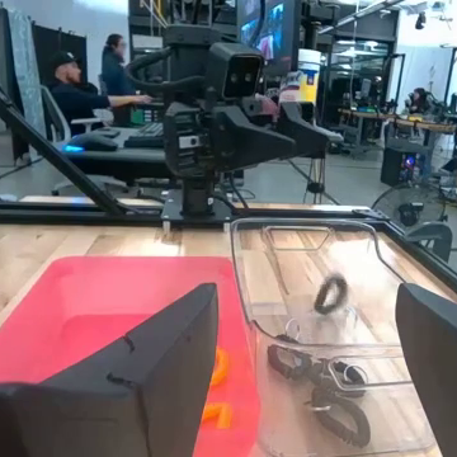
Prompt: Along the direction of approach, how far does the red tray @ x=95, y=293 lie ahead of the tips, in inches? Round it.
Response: 12

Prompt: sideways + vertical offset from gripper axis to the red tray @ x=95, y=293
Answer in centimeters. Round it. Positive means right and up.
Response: (-20, -16)

